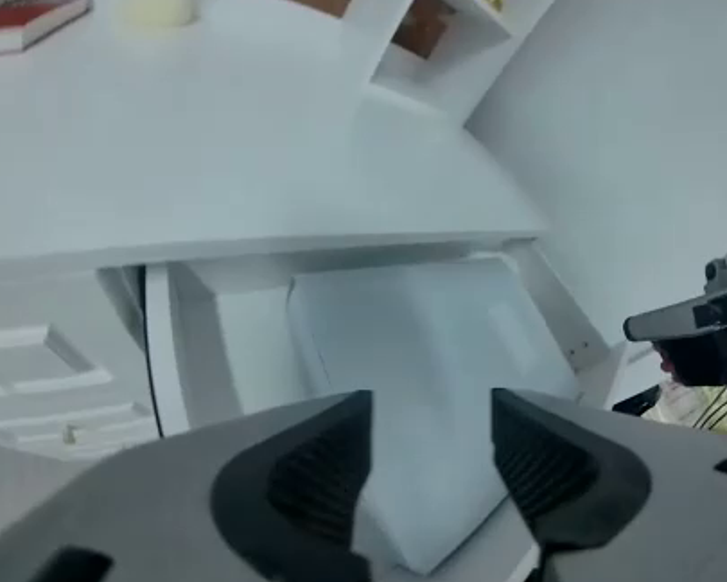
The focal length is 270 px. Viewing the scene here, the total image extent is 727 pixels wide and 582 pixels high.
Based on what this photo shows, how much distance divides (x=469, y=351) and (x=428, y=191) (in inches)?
7.28

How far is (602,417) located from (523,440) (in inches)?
1.19

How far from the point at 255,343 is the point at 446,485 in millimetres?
202

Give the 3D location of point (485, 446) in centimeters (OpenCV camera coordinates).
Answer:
(10.1, 14.3, 21.1)

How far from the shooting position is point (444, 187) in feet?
1.034

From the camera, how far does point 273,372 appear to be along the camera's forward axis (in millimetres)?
248

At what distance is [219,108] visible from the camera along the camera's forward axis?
227 mm

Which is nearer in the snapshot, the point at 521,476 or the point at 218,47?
the point at 521,476

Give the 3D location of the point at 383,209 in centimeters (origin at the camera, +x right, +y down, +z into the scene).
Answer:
(1.6, -7.3, 23.6)

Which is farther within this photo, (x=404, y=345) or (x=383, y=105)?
(x=383, y=105)

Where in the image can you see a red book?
(9, 24)

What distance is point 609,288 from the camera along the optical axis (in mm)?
541

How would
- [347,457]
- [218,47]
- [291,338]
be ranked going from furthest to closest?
[218,47] > [291,338] > [347,457]

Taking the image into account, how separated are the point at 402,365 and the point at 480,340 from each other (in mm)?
106

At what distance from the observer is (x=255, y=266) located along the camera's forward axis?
236 mm

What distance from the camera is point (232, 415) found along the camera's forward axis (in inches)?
8.48

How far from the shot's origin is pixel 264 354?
0.254 metres

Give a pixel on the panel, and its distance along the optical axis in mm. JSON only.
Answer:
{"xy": [415, 351], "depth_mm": 240}

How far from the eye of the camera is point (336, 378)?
20.1 centimetres
